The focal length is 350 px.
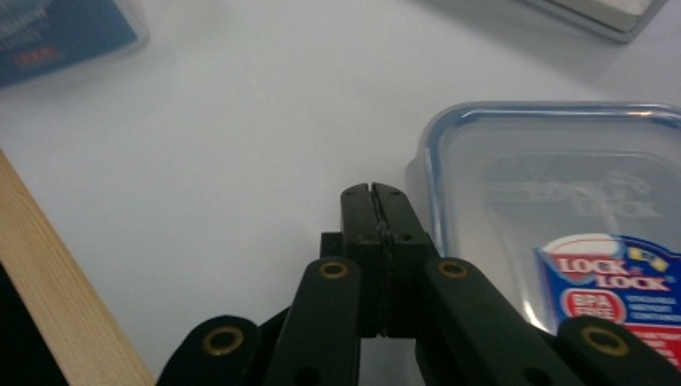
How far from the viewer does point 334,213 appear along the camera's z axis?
15.5 centimetres

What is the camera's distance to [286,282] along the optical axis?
142mm

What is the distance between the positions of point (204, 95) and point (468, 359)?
18.2 centimetres

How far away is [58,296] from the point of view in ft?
0.473

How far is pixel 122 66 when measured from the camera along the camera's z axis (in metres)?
0.201

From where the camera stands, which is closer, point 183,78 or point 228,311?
point 228,311

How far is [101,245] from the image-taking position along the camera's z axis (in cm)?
15.3

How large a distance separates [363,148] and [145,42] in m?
0.152

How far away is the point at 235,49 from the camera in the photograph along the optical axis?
0.667 feet

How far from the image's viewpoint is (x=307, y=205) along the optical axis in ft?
0.516

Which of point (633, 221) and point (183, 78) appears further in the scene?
point (183, 78)

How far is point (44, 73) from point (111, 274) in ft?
0.453

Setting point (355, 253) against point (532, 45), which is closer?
point (355, 253)

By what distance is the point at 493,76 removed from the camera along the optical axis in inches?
7.30

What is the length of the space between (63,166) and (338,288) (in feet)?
0.577

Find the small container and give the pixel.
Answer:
(553, 184)

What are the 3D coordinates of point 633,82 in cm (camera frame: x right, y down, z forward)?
(15.2, -5.7, 17.9)

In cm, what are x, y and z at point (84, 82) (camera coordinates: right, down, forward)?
(-14.5, -6.2, 19.6)
